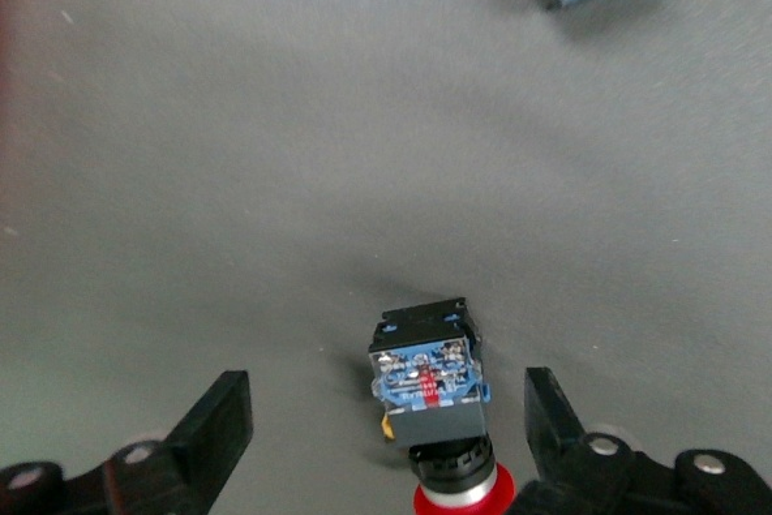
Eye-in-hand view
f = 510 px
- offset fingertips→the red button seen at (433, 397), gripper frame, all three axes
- 14 mm right, 7 mm up, 9 mm back
